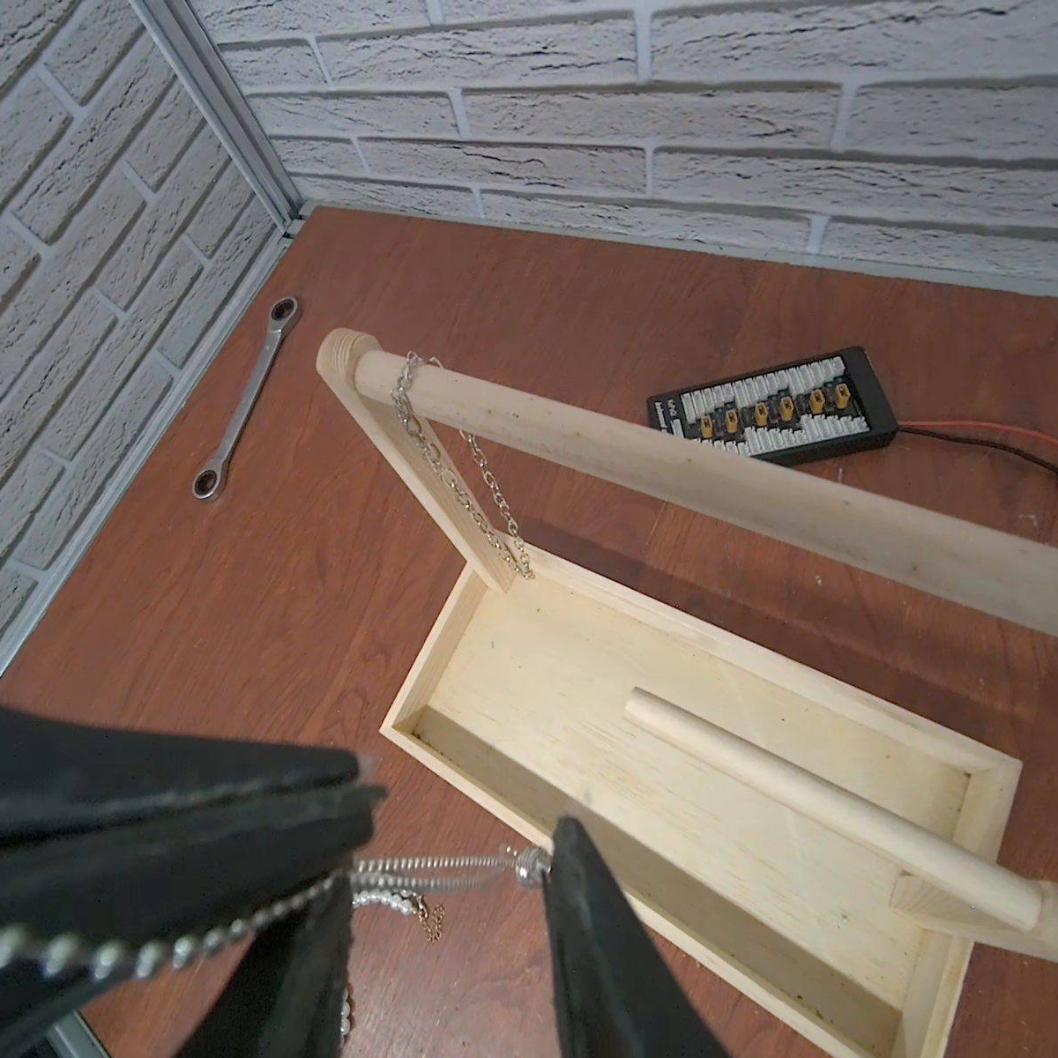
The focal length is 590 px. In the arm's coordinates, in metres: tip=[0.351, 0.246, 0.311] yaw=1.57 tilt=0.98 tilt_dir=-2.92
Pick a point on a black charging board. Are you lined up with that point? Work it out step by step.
Black charging board: at (808, 409)
Going straight down, the gripper lands at: (612, 853)
Gap right in the image ≈ 0.159 m
Gap up in the image ≈ 0.250 m
Image right, in the arm's axes = (cos(yaw), sin(yaw)) = (cos(1.57), sin(1.57)) = (0.001, 1.000)
Image up, in the arm's axes = (-sin(yaw), cos(yaw)) = (-1.000, 0.001)
Move = gap right × image right + gap up × image up = 0.159 × (0.001, 1.000) + 0.250 × (-1.000, 0.001) = (-0.250, 0.159) m
Goal = tip + move = (0.351, 0.246) + (-0.250, 0.159) = (0.101, 0.405) m
Length of the move = √((-0.250)² + 0.159²) = 0.296 m
Lined up (within 0.02 m)? 0.296 ≥ 0.02, so no
